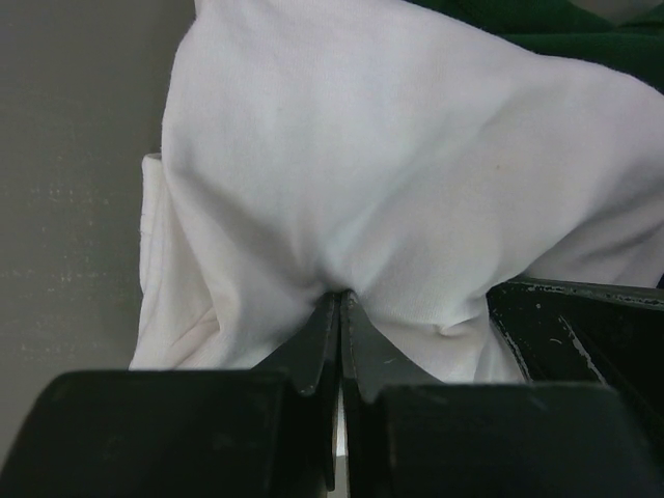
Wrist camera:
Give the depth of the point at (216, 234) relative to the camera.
From the viewpoint of this photo, the point at (216, 234) is 0.124 m away.
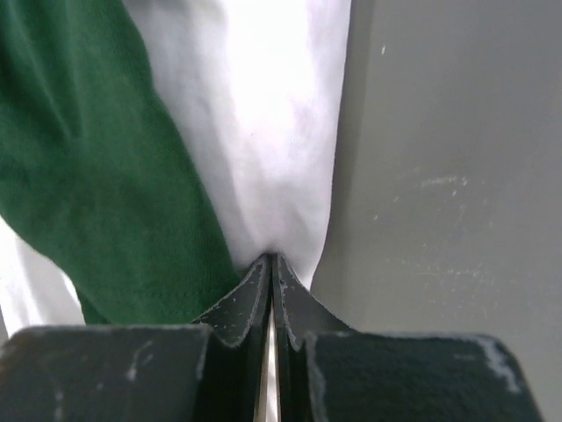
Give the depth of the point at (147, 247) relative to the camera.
From the viewpoint of this photo, the point at (147, 247) is 0.128 m away.
